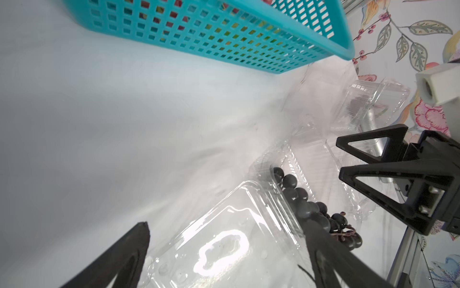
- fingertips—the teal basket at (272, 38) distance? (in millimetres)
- 178 mm.
